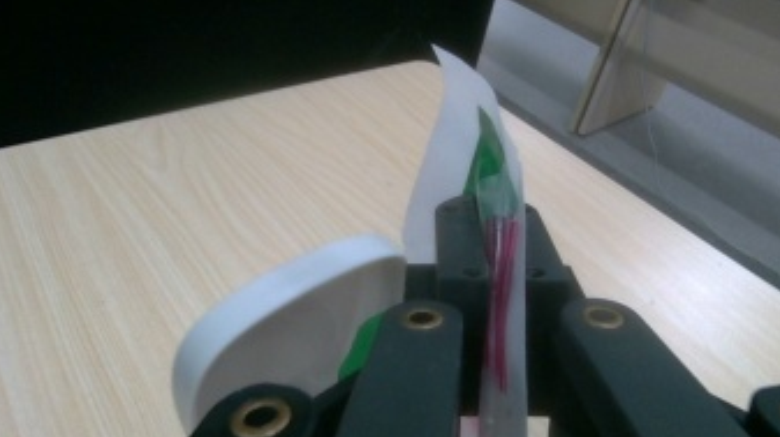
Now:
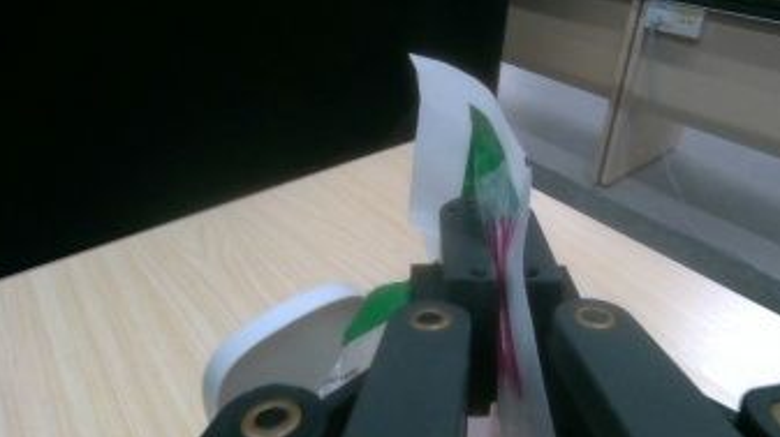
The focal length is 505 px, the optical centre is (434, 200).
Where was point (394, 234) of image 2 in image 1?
[385, 165]
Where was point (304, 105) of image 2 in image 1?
[281, 8]
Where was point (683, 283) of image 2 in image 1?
[691, 250]
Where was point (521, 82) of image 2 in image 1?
[510, 16]
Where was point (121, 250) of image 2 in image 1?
[59, 149]
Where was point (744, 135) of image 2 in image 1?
[729, 101]
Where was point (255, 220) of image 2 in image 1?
[225, 131]
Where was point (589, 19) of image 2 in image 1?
out of view
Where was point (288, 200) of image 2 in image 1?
[264, 111]
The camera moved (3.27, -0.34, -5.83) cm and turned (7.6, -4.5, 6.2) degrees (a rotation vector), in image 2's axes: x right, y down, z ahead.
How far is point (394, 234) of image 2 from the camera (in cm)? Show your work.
In image 1: (385, 165)
Lens distortion: small
Corrected for the turn = (385, 165) rotated by (-7.6, 4.5, -6.2) degrees = (425, 235)
Disparity in x = 425 - 394 = 31 px
Pixels from centre = 425 - 434 = -9 px
Depth = (focal length * move right - pixels from centre * move ahead) / disparity = (505 * 3.27 - (-9) * (-5.83)) / 31 = (1651.35 - 52.47) / 31 = 1598.88 / 31 = 51.6 cm
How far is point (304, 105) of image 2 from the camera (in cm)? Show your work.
In image 1: (281, 8)
Lens distortion: small
Corrected for the turn = (281, 8) rotated by (-7.6, 4.5, -6.2) degrees = (313, 99)
Disparity in x = 313 - 304 = 9 px, too small to triangulate
Depth by eye ≈ 114.9 cm
